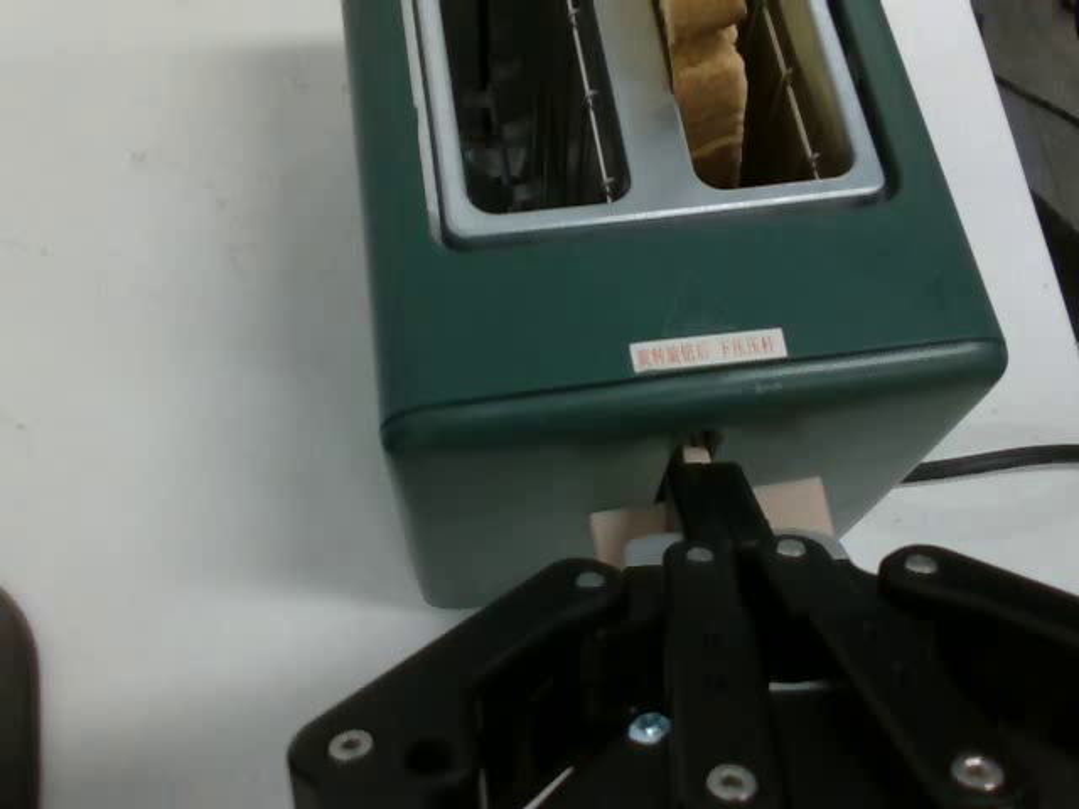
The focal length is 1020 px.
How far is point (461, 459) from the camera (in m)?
0.20
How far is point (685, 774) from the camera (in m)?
0.10
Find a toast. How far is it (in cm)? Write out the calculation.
Pixel: (708, 85)
Edges: (675, 94), (746, 93)
Size in the image = √((746 - 675)² + (94 - 93)²) = 71 px
Actual size ≈ 1.6 cm
Distance = focal length · actual size / size in the image = 1020 · 1.6 / 71 = 23.0 cm
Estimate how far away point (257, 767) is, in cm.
31.3
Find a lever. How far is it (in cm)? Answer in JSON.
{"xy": [697, 454], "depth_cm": 20.3}
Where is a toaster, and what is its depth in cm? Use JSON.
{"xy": [675, 321], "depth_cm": 19.8}
